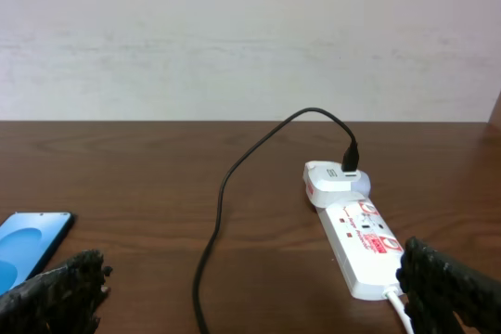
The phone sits 296 millimeters from the camera.
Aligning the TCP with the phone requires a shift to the left.
